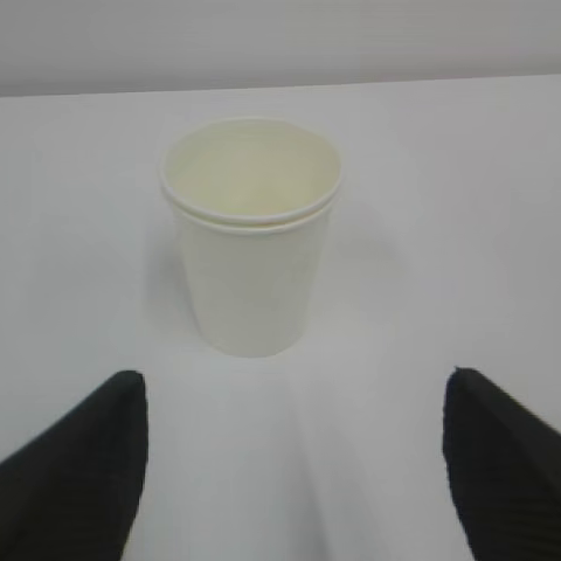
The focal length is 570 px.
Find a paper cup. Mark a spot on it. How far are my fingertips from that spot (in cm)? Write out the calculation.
Where the fingertips would meet: pixel (298, 431), depth ≈ 12.0 cm
Paper cup: pixel (250, 184), depth ≈ 26.4 cm
Forward = object depth - fingertip depth = 26.4 - 12.0 = 14.4 cm
Right of the fingertips ≈ -1.9 cm
Down from the fingertips ≈ -7.1 cm
Straight-line distance = √(forward² + right² + down²) = √(14.4² + (-1.9)² + (-7.1)²) = 16.2 cm
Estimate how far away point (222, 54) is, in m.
0.475
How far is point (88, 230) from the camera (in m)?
0.326
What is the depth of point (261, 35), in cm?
46.9
